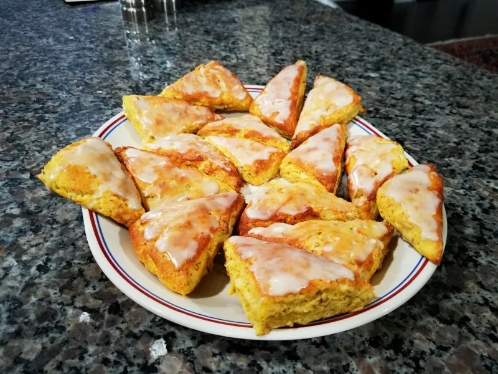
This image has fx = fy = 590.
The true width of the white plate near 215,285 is 22.7 cm.
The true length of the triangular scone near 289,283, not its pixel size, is 9.6 cm.
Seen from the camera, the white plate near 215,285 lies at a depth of 42.8 cm.
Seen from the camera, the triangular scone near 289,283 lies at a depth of 38.5 cm.
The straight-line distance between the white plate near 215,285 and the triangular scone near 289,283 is 6.8 cm.
